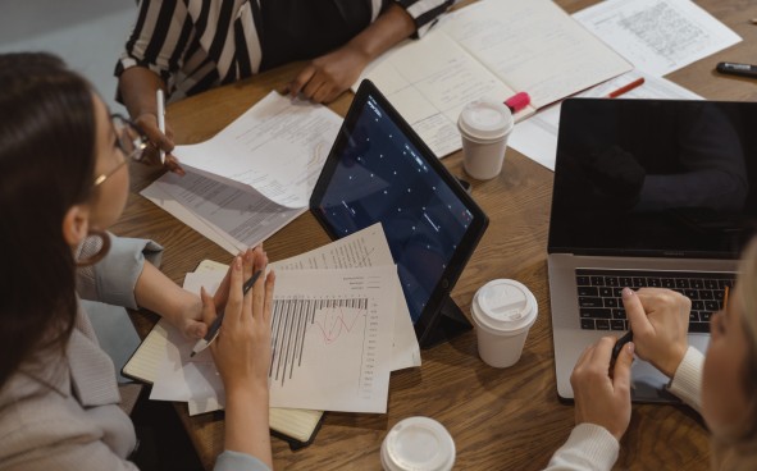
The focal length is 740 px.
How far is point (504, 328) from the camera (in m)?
0.996
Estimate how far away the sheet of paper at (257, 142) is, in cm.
134.1
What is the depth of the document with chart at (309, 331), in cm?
104.3
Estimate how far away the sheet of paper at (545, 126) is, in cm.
138.4
